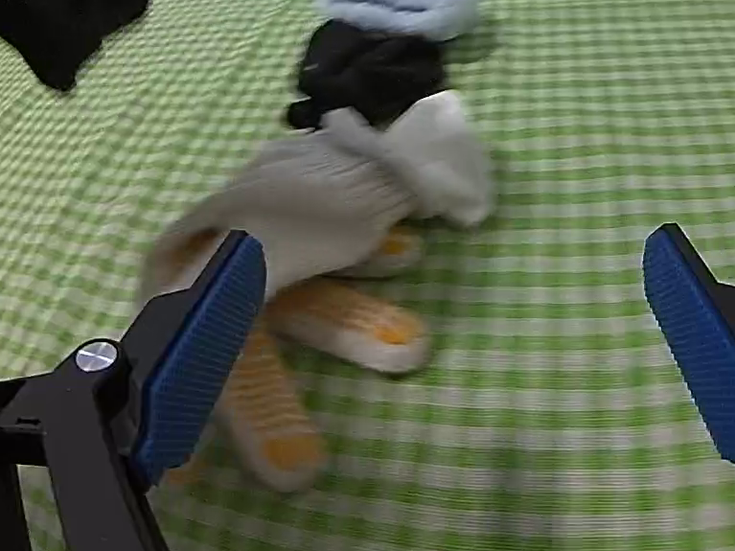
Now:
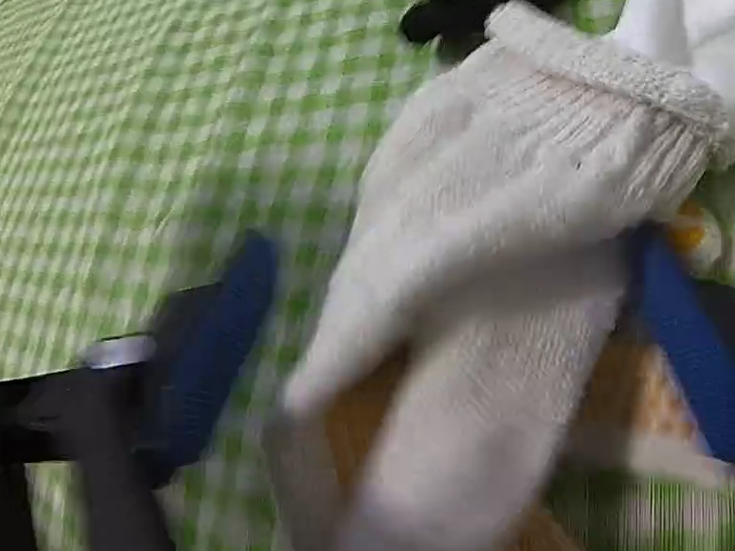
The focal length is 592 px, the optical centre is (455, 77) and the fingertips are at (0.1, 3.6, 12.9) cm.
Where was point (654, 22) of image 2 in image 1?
[407, 135]
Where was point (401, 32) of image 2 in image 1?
[287, 120]
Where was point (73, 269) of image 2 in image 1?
[26, 239]
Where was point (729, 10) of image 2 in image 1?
[452, 136]
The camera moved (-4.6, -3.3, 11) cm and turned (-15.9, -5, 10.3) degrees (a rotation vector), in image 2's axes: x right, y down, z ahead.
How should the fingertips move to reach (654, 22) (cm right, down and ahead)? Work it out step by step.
In image 1: (407, 135)
Lens distortion: small
Corrected for the turn = (407, 135) rotated by (15.9, 5, -10.3) degrees = (455, -27)
Parallax in x = 455 - 654 = -199 px
Pixels from centre = 455 - 455 = 0 px
Depth = (focal length * move right - pixels from centre * move ahead) / parallax = (592 * (-4.6) - 0 * 11) / (-199) = (-2723.2 - 0) / (-199) = -2723.2 / (-199) = 13.7 cm
Right of the camera ~ 4.8 cm
Down from the camera ~ -1.3 cm
From the fingertips = (right, down, depth) - fingertips = (4.8, -1.3, 13.7) - (0.1, 3.6, 12.9) = (4.7, -4.9, 0.8) cm
Between the fingers? no
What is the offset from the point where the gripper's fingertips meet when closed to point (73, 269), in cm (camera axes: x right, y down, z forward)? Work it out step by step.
In image 1: (26, 239)
Lens distortion: too large to triangulate
Depth ~ 18.1 cm
Right of the camera ~ -14.5 cm
Down from the camera ~ 7.3 cm
From the fingertips = (right, down, depth) - fingertips = (-14.5, 7.3, 18.1) - (0.1, 3.6, 12.9) = (-14.6, 3.7, 5.2) cm
Between the fingers? no
